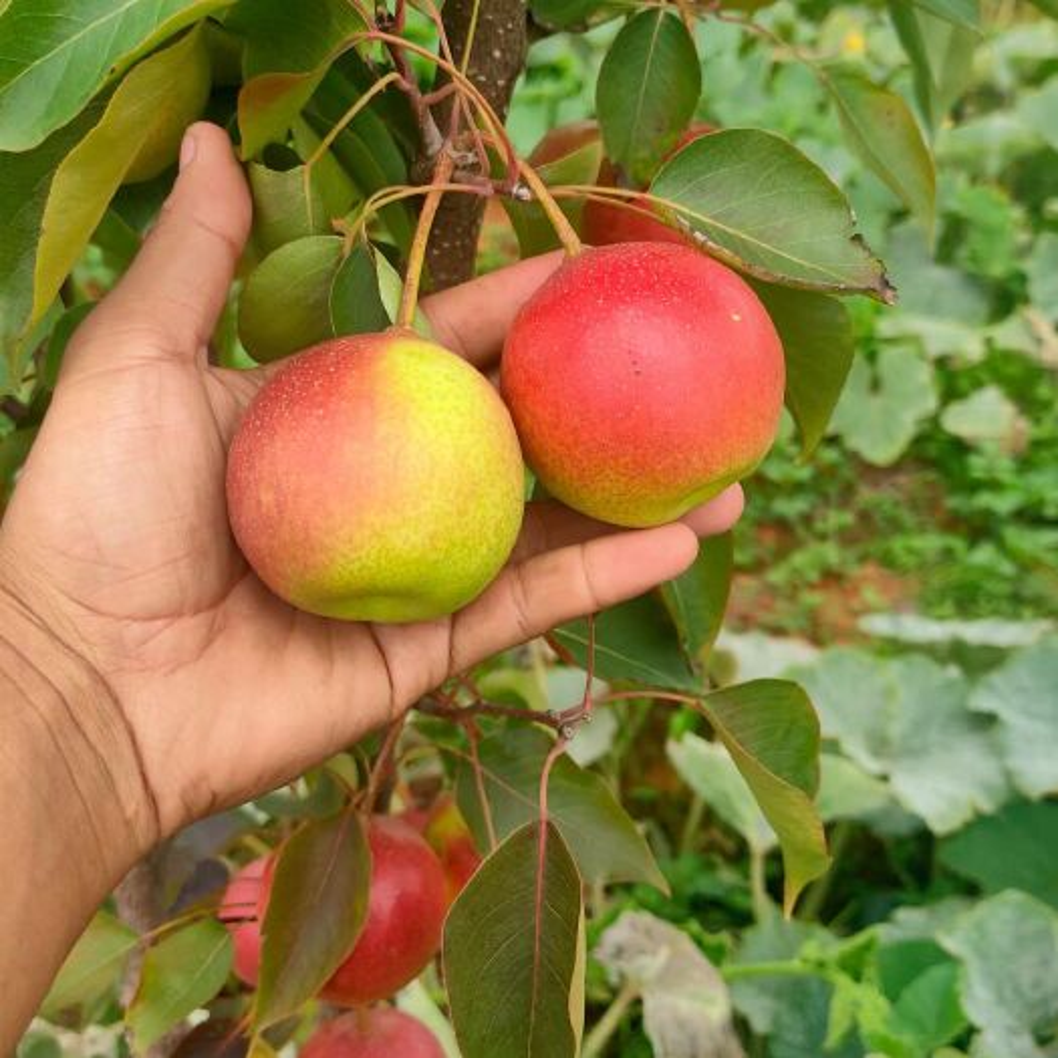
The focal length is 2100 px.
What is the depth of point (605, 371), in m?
0.515
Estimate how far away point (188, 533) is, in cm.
56.4
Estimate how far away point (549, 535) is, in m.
0.615
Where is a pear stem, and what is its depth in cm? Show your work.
Position in the image: (422, 240)
Edge pixels: (402, 325), (446, 152)
Apparent size = √((446 − 402)² + (325 − 152)²) = 179 px
Actual size ≈ 4.6 cm
Depth = focal length × actual size / apparent size = 2100 × 4.6 / 179 = 54.0 cm
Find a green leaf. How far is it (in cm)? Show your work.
Position in the image: (119, 154)
Edge pixels: (33, 317), (200, 33)
Apparent size = √((200 − 33)² + (317 − 33)²) = 329 px
Actual size ≈ 7.9 cm
Depth = focal length × actual size / apparent size = 2100 × 7.9 / 329 = 50.4 cm
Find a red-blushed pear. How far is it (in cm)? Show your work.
Position in the image: (375, 480)
Edge pixels: (228, 474), (522, 484)
Apparent size = √((522 − 228)² + (484 − 474)²) = 294 px
Actual size ≈ 7.1 cm
Depth = focal length × actual size / apparent size = 2100 × 7.1 / 294 = 50.7 cm
